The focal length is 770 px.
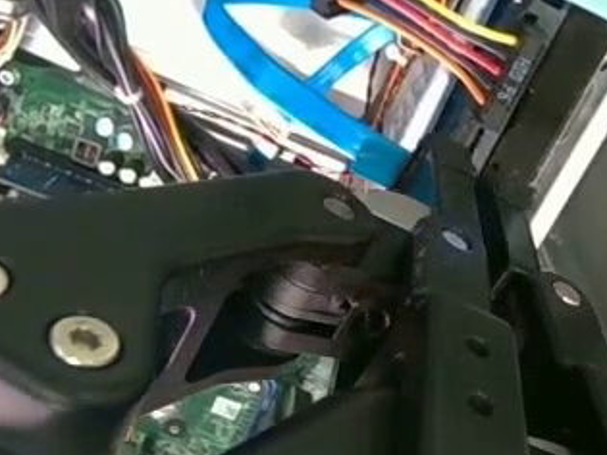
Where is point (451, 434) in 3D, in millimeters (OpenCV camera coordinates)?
(15, 21, 76)

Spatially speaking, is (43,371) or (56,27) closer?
(43,371)

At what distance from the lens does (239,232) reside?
0.330 feet

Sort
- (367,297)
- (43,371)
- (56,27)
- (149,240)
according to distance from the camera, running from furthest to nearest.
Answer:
(56,27) → (367,297) → (149,240) → (43,371)

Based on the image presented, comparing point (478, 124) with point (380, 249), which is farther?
point (478, 124)

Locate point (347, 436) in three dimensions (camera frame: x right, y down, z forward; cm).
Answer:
(0.5, 2.2, 8.2)

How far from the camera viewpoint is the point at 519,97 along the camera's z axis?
0.555 feet

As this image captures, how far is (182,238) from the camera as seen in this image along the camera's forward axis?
0.09 m

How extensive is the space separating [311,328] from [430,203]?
35 millimetres

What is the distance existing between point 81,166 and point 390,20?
0.680ft

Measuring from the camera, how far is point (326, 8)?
0.599 feet

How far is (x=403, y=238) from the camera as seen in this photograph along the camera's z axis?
0.402ft

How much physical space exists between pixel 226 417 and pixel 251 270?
1.038 feet

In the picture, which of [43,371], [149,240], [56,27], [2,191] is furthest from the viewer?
[2,191]

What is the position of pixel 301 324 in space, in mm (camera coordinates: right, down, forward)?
(0, 14, 115)

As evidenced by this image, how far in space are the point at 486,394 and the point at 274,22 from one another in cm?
27.1

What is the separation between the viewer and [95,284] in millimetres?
82

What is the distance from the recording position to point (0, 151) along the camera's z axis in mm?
336

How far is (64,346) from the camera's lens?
74 mm

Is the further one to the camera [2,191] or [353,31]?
[2,191]

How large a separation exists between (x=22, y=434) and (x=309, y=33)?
28.0cm

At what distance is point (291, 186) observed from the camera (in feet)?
0.38

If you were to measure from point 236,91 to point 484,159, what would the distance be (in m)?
0.18
